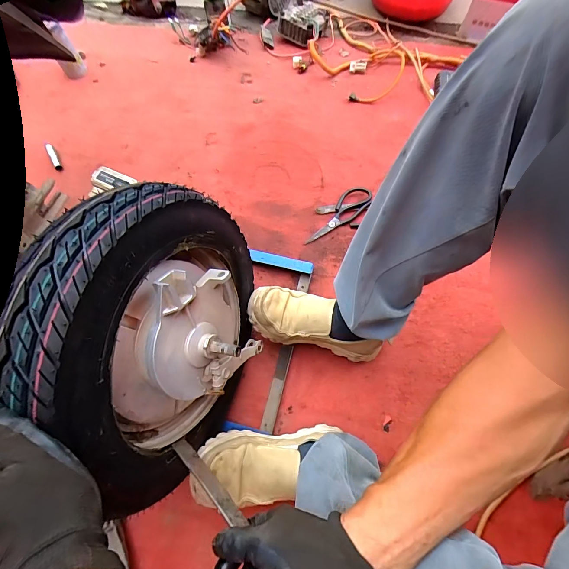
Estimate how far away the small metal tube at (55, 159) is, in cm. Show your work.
Edge pixels: (47, 143), (60, 171)
Real size ≈ 8.2 cm
Apparent size = √((60 − 47)² + (171 − 143)²) = 31 px
Focal length ≈ 320 px
Depth = focal length × real size ÷ apparent size = 320 × 8.2 ÷ 31 = 84.6 cm
